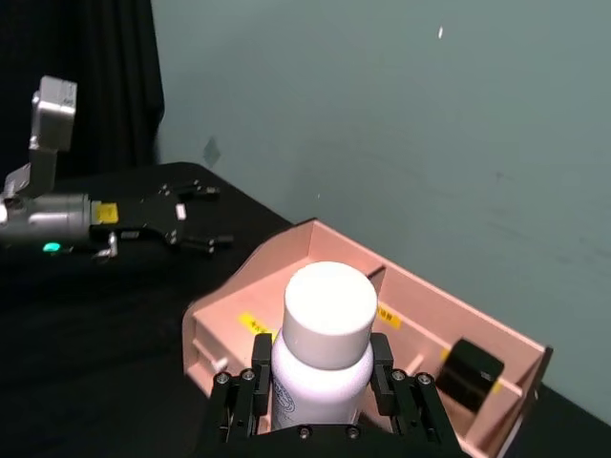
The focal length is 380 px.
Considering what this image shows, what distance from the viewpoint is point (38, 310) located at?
447 millimetres

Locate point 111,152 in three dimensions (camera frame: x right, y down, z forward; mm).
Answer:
(-490, -197, 954)

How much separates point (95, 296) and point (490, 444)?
46.2cm

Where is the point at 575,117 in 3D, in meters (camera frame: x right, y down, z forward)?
(0.283, -0.116, 0.387)

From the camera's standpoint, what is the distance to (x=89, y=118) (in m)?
0.922

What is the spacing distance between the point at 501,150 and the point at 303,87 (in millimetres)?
334

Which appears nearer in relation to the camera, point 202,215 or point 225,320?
point 225,320

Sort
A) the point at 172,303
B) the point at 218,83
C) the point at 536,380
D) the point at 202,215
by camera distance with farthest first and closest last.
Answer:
1. the point at 218,83
2. the point at 202,215
3. the point at 172,303
4. the point at 536,380

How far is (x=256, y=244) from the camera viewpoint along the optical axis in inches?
25.45

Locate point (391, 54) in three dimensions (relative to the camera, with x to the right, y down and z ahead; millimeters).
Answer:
(121, -237, 507)

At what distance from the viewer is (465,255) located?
1.673 ft

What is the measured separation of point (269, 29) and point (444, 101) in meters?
0.347

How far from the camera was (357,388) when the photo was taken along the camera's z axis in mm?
138

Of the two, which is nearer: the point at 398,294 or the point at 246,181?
the point at 398,294

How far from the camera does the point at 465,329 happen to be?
14.23 inches

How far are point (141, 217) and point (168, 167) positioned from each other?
1.633ft

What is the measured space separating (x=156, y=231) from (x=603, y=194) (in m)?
0.474

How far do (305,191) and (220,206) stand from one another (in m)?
0.177

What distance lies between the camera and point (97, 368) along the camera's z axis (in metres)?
0.391

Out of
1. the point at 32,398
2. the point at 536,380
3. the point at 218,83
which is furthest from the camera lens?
the point at 218,83

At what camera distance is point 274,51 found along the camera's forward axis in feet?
2.145

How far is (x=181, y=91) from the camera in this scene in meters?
0.893

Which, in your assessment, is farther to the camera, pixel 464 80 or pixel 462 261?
pixel 462 261
